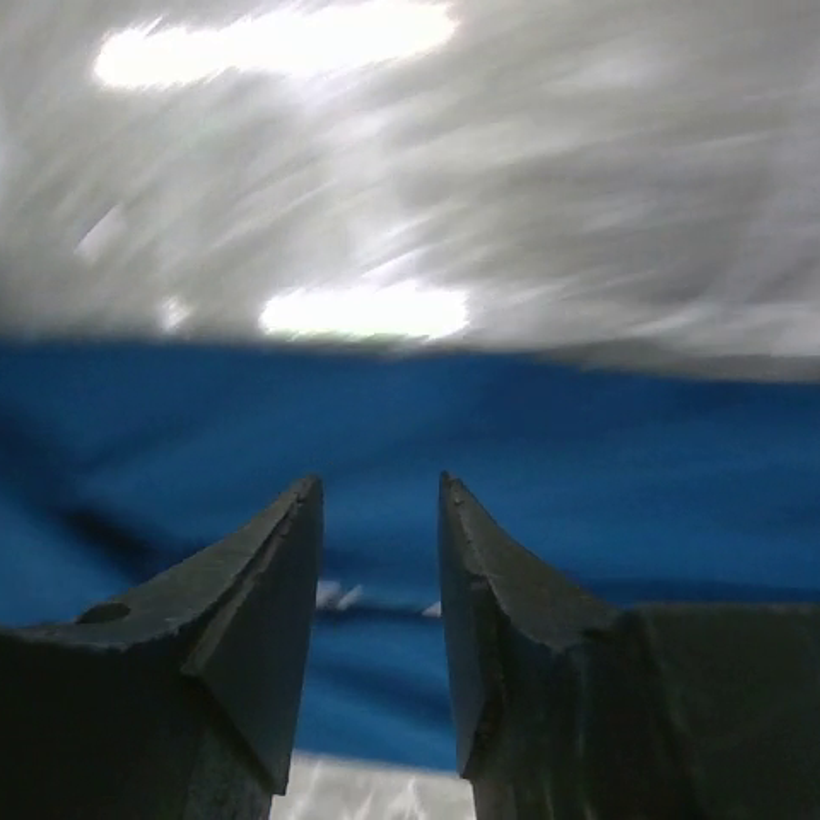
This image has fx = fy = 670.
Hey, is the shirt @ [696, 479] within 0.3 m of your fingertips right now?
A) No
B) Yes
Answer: B)
